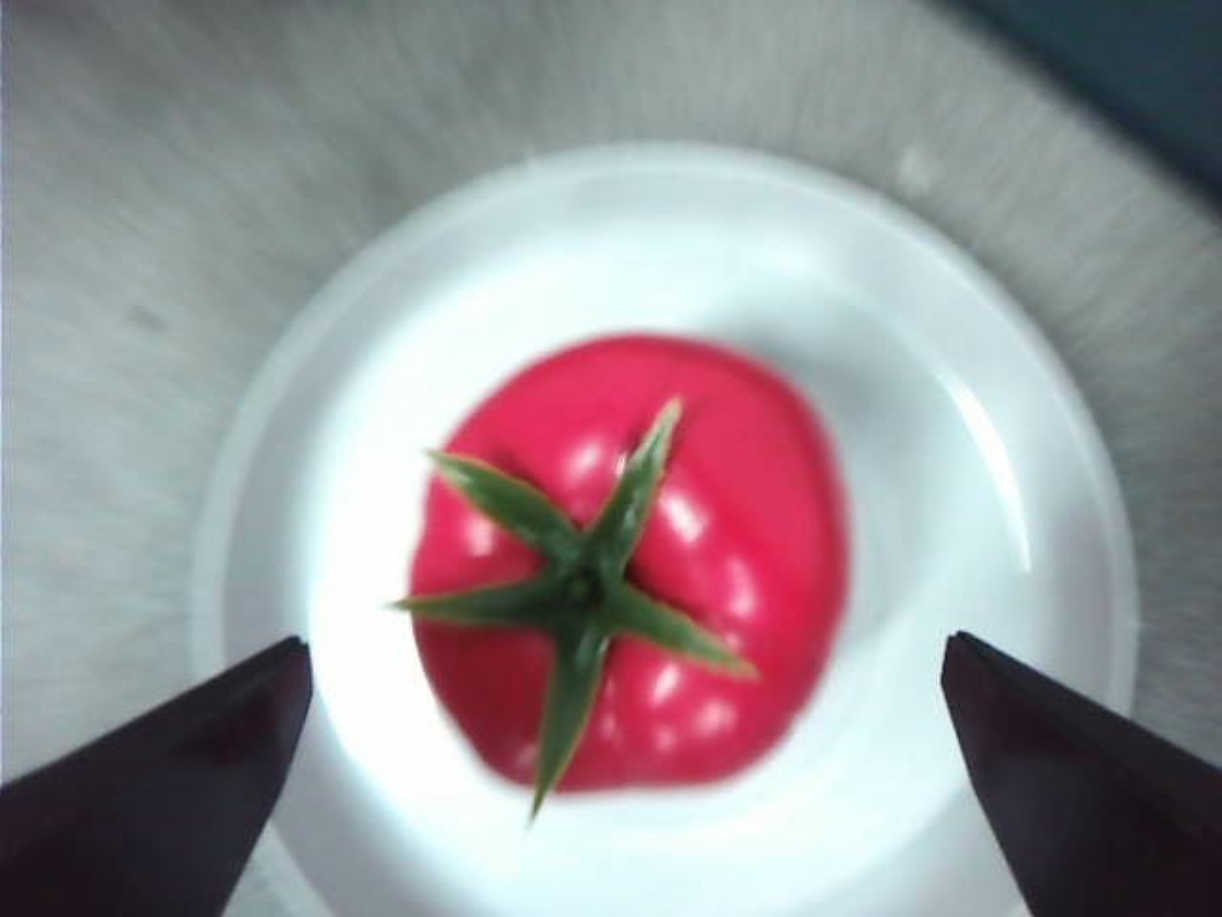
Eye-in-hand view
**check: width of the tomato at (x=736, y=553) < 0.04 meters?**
nope

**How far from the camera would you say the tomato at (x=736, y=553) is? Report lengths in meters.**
0.128

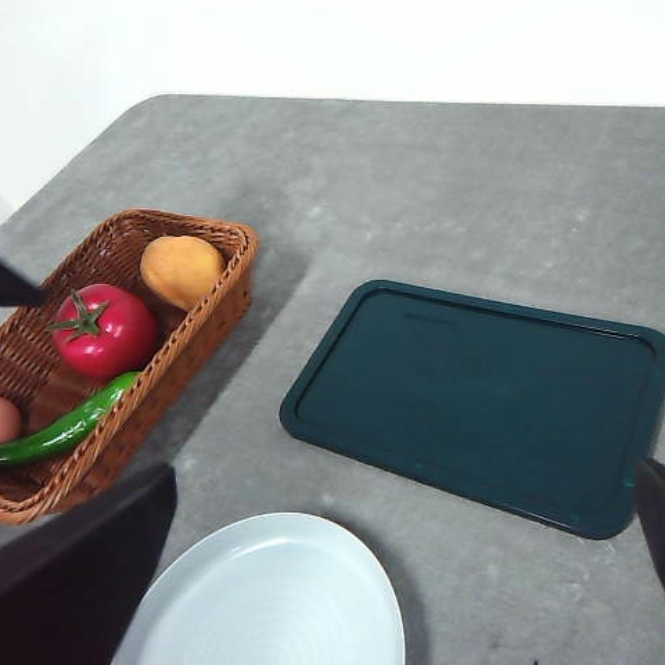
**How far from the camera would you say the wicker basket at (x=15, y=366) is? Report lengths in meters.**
0.562

